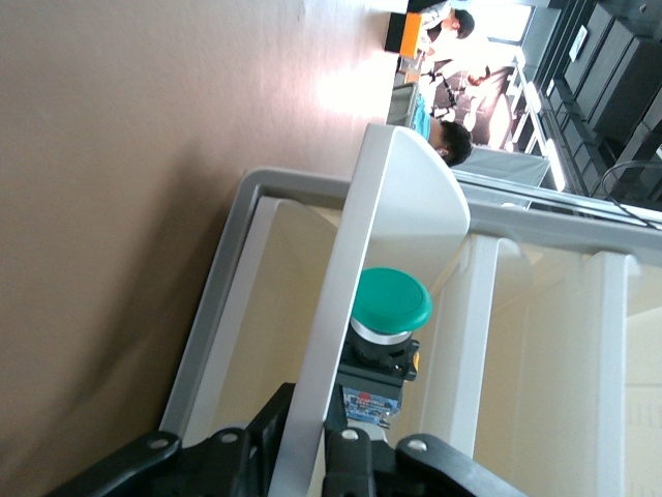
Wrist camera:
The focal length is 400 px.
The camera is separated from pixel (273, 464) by 12.7 centimeters.
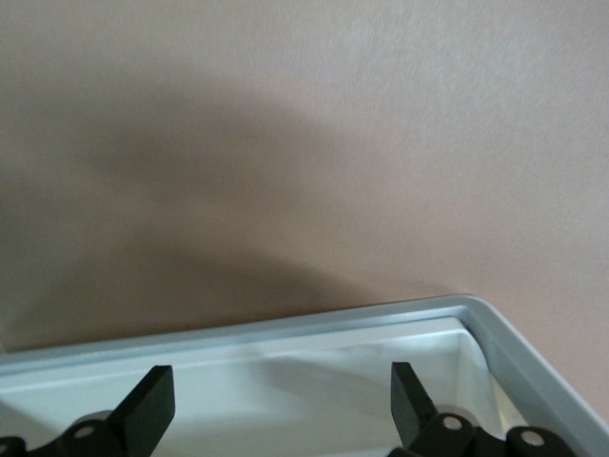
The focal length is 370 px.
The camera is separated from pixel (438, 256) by 18.9 centimeters.
